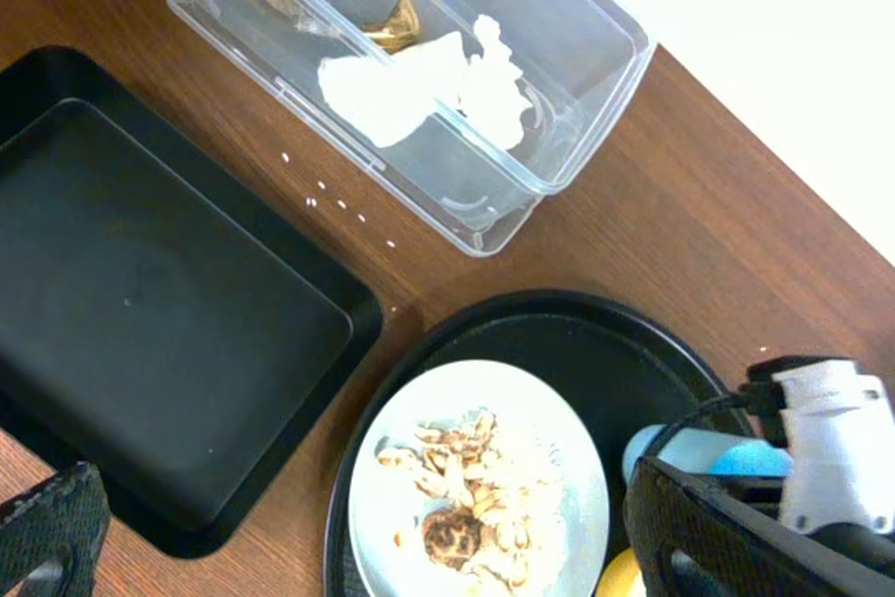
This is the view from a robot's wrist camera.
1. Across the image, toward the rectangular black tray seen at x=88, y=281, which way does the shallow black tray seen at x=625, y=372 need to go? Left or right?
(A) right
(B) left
B
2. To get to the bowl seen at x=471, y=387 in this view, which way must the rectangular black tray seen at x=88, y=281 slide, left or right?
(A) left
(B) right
B
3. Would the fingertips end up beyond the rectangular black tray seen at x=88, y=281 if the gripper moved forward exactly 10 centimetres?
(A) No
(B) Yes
A
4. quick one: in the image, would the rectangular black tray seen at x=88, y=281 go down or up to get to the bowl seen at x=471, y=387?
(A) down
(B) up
A
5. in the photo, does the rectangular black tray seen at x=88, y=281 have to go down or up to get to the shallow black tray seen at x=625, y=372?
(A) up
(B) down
B
